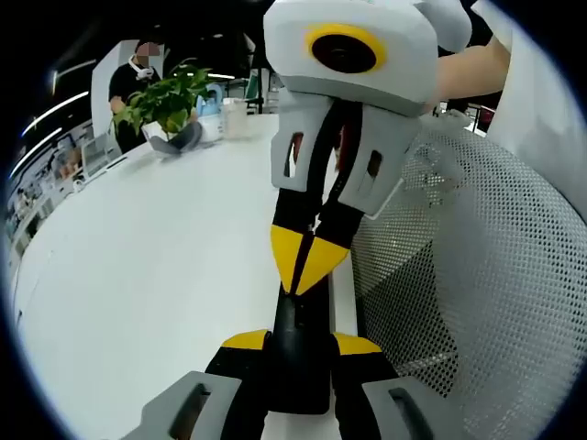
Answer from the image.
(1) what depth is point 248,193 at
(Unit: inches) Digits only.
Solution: 10.6
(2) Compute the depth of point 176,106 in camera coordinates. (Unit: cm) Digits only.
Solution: 39.3
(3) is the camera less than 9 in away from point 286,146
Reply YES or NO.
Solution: YES
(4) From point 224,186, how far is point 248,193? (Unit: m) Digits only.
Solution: 0.054
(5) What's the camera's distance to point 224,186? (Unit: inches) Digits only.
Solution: 11.3
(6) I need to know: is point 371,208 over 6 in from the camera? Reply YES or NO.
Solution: NO
